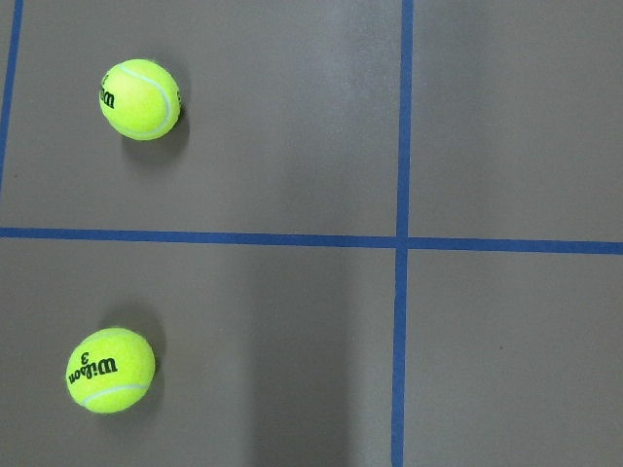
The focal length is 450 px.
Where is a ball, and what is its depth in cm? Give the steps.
Pixel: (111, 367)
Edge pixels: (110, 328), (110, 413)
Size in the image = 413 - 328 = 85 px
Physical size ≈ 6.7 cm
Depth = focal length · physical size / size in the image = 450 · 6.7 / 85 = 35.5 cm
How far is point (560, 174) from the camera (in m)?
0.376
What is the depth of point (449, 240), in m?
0.384
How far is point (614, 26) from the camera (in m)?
0.381
